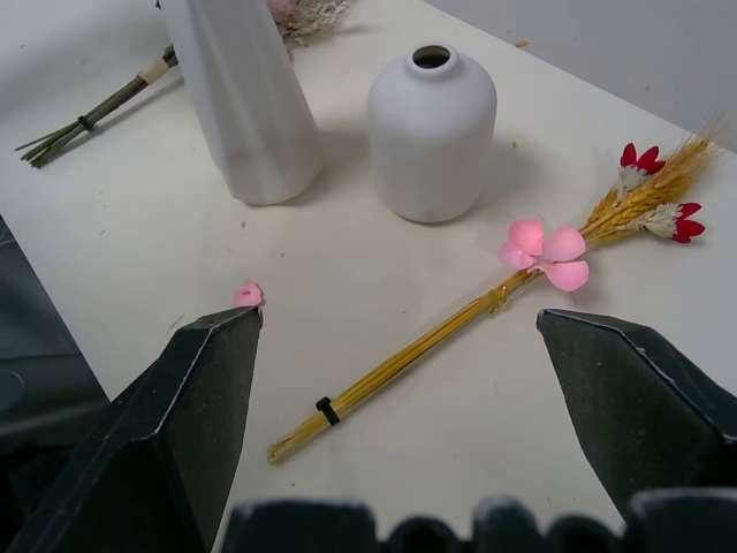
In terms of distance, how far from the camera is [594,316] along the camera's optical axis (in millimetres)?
90

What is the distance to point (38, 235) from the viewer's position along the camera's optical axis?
32.6 centimetres

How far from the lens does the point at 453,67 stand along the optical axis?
22.1 centimetres

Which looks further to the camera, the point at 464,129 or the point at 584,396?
the point at 464,129

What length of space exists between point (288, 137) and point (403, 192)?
0.253 feet

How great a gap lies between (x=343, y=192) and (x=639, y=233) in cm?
19.2

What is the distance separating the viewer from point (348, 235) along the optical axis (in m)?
0.30

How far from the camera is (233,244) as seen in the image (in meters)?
0.31

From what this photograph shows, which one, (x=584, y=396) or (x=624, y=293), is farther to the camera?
(x=624, y=293)

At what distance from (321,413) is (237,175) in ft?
0.50

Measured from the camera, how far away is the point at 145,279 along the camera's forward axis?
298 millimetres

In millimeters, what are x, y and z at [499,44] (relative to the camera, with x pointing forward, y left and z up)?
(394, -120, 202)

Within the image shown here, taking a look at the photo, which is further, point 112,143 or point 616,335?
point 112,143

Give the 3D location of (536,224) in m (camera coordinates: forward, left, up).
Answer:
(0.250, -0.096, 0.028)

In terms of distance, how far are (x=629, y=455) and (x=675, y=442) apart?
1.1cm

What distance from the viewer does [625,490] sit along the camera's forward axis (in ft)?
0.24

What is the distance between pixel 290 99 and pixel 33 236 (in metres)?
0.22

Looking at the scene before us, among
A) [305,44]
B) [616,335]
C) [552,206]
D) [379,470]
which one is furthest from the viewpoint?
[305,44]

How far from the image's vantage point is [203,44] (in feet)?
0.71

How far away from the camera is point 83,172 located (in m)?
0.36

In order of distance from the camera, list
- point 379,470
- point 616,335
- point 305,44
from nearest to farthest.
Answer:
point 616,335 → point 379,470 → point 305,44

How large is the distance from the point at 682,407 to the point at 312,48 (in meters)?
0.42

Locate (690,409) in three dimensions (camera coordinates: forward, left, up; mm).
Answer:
(61, -44, -18)
